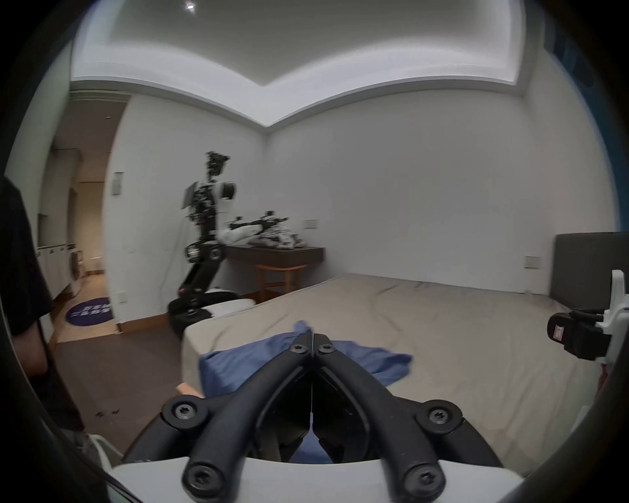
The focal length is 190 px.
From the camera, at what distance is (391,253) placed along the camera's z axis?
5.058 ft

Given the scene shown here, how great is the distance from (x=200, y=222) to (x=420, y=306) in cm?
156.9

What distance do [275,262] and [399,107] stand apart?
189.2 centimetres

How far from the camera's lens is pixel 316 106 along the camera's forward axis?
170.7cm

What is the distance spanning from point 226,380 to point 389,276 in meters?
1.491

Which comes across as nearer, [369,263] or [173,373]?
[173,373]

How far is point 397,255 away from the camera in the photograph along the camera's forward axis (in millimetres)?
1509

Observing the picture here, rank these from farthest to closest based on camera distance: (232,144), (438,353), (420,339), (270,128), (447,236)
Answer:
(270,128), (232,144), (447,236), (420,339), (438,353)

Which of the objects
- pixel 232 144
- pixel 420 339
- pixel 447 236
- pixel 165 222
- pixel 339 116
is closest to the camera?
pixel 420 339

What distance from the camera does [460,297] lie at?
0.974m

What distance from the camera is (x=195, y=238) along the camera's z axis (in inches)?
66.16

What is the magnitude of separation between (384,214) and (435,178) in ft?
1.851

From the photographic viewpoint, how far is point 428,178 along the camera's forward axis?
1300mm

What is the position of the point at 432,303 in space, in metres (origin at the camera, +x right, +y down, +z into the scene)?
(0.686, 0.297, 0.920)

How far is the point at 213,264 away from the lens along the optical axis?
1.255 m

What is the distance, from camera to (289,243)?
67.25 inches

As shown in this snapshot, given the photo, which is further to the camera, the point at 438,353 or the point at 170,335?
the point at 170,335

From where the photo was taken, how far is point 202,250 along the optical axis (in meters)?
1.210

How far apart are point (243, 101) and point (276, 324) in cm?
241.1

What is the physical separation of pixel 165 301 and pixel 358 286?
179.6 centimetres

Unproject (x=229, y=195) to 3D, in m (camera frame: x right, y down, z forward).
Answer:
(-0.583, -0.392, 1.146)

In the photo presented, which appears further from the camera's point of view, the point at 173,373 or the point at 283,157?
the point at 283,157

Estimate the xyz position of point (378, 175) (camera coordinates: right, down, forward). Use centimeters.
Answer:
(58.0, -70.3, 154.4)
